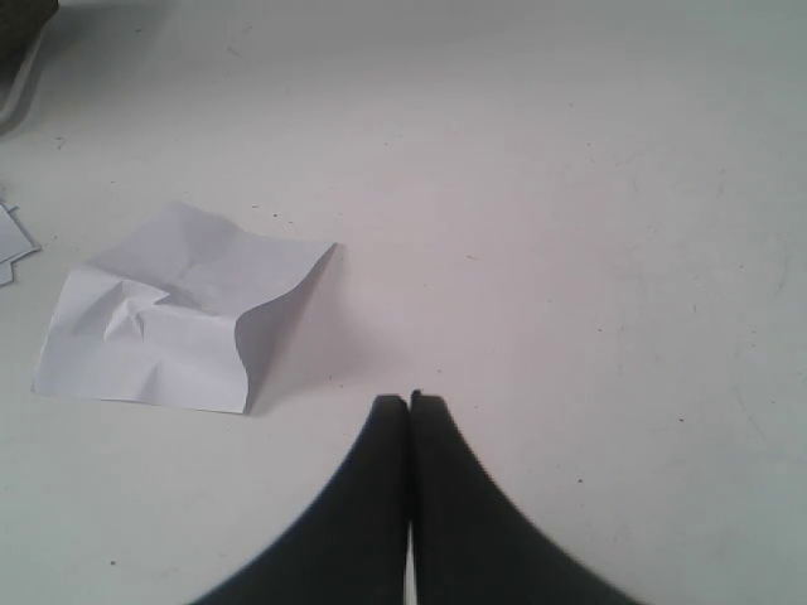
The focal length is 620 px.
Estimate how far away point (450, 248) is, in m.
0.347
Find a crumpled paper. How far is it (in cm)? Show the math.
Position in the image: (178, 322)
Endpoints: (64, 286), (277, 341)
Size in pixels = √((277 − 64)² + (341 − 286)²) = 220 px
Physical size ≈ 10.6 cm
Depth = focal length × physical size ÷ size in pixels = 620 × 10.6 ÷ 220 = 29.9 cm
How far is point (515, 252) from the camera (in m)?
0.342
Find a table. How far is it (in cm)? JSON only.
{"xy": [605, 189], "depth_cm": 38.1}
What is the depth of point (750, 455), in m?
0.249
